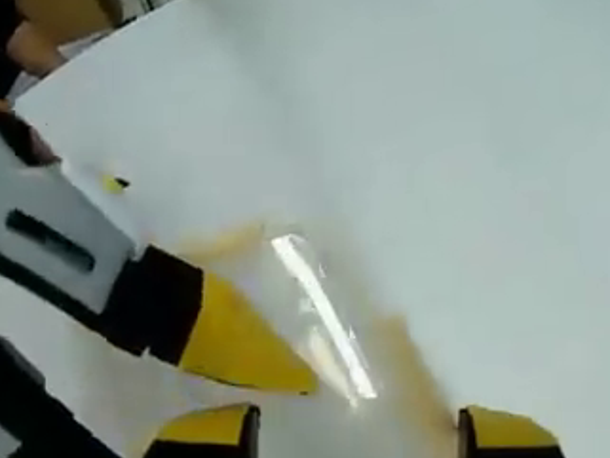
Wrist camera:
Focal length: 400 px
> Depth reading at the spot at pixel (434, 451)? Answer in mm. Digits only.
171
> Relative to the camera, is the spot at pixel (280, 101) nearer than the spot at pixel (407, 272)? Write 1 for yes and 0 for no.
0
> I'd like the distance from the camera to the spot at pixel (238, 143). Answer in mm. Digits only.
284
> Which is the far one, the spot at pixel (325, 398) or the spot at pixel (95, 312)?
spot at pixel (325, 398)
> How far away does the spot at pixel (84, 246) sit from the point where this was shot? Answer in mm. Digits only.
83
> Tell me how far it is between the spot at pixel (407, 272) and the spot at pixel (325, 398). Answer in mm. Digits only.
82
